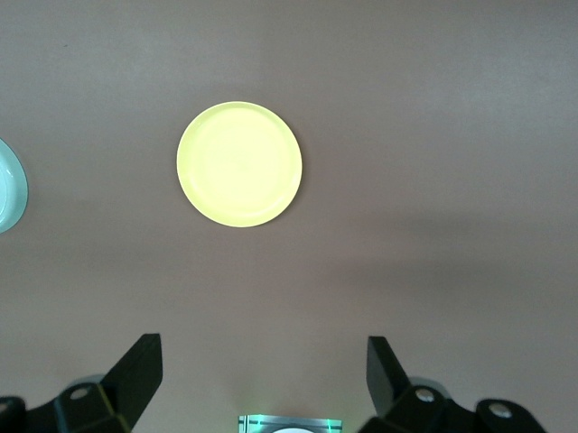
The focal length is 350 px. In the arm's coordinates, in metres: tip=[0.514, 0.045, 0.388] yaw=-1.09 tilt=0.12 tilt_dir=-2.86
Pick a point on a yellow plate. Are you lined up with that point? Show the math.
Yellow plate: at (239, 166)
Going straight down, the gripper lands at: (287, 200)
Offset right in the image: about -0.072 m
Offset up in the image: about 0.051 m
Image right, in the arm's axes = (cos(yaw), sin(yaw)) = (cos(-1.09), sin(-1.09)) = (0.462, -0.887)
Image up, in the arm's axes = (-sin(yaw), cos(yaw)) = (0.887, 0.462)
Move = offset right * image right + offset up * image up = -0.072 * (0.462, -0.887) + 0.051 * (0.887, 0.462) = (0.012, 0.087) m
Target = tip + move = (0.514, 0.045) + (0.012, 0.087) = (0.526, 0.132) m
Distance to move = sqrt(0.012^2 + 0.087^2) = 0.088 m
Lined up (within 0.02 m)? 0.088 >= 0.02, so no
